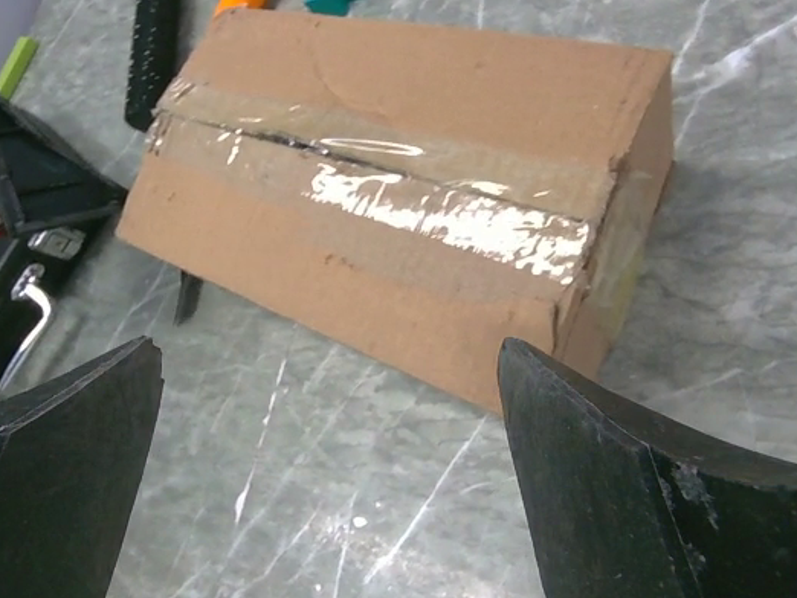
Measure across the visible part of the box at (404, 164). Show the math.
True size ≈ 16.1 cm
Endpoints: (349, 345), (446, 27)
Apparent size = √((446 − 349)² + (345 − 27)²) = 332 px
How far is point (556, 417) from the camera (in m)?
0.108
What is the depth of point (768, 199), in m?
0.297
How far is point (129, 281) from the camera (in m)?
0.503
